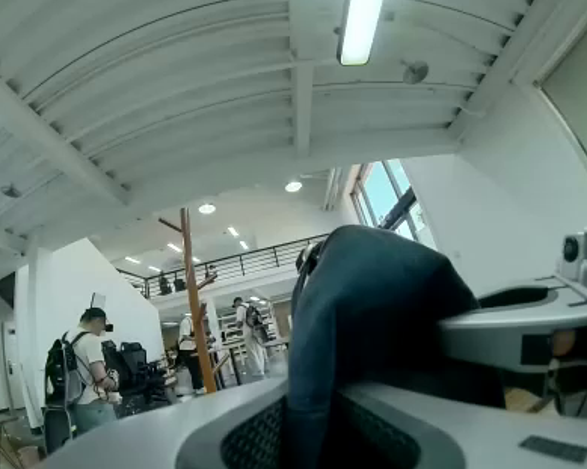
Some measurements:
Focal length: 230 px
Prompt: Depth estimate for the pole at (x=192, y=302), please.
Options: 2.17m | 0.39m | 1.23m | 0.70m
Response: 0.70m

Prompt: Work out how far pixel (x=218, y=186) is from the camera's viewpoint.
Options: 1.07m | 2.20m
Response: 2.20m

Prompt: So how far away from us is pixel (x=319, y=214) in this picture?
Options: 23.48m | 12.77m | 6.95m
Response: 6.95m

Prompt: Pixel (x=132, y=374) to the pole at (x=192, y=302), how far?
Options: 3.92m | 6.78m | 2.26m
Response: 3.92m

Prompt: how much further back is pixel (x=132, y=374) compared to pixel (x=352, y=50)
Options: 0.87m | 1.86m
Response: 1.86m

